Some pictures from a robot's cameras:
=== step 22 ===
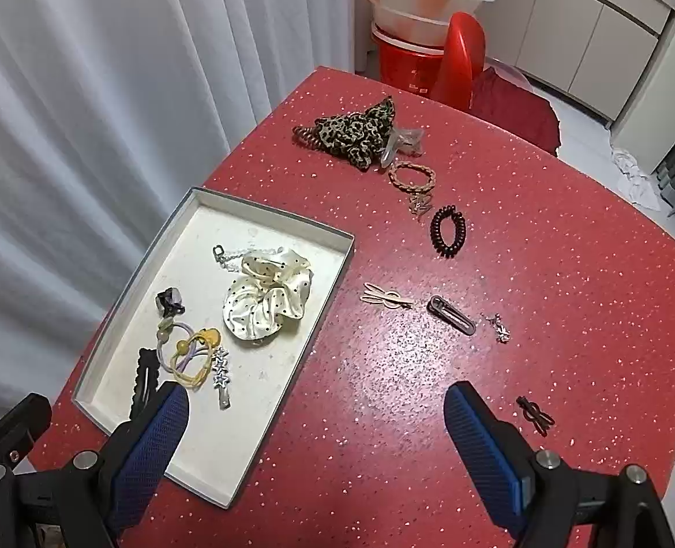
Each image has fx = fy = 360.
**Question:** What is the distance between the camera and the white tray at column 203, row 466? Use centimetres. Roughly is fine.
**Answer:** 29 centimeters

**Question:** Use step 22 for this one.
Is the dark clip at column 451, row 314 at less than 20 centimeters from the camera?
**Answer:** no

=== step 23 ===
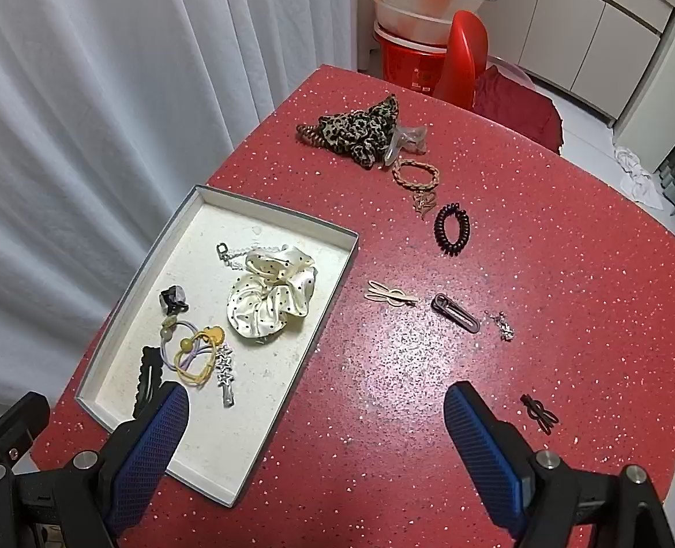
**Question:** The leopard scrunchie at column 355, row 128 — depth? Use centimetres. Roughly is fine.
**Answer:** 43 centimeters

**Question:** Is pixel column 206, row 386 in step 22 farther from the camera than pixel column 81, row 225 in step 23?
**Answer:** no

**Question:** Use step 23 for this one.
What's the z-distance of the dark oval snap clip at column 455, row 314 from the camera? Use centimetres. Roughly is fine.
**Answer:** 35 centimeters

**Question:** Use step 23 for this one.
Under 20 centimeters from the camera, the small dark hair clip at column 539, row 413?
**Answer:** no

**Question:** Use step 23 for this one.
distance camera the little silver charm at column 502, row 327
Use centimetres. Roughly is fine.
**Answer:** 34 centimeters

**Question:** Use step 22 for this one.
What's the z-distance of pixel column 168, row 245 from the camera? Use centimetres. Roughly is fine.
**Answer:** 38 centimeters

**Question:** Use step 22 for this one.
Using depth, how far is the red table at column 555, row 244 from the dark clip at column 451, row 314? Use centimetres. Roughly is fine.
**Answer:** 18 centimeters

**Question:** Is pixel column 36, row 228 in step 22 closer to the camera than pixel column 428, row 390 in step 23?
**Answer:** no

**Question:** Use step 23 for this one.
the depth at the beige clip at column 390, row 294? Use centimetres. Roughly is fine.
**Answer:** 36 centimeters

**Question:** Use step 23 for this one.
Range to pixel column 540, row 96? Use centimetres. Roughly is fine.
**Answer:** 87 centimeters

